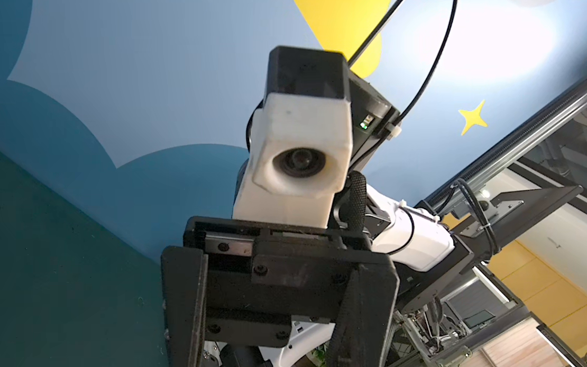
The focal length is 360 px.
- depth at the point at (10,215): 0.450 m
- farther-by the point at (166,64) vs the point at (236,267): 0.411 m
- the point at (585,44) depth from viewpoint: 0.699 m
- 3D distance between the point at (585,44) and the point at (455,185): 0.299 m
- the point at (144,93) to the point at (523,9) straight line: 0.628 m
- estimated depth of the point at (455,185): 0.678 m
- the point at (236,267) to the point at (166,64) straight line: 0.503 m
